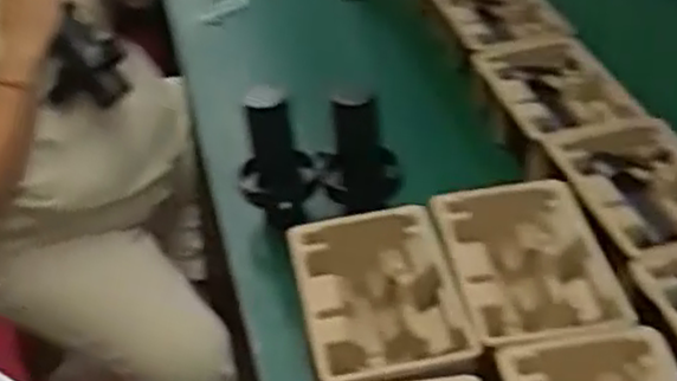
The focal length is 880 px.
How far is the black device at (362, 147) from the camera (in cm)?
107.6
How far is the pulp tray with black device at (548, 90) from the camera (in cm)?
116.9
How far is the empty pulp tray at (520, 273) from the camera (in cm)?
91.0
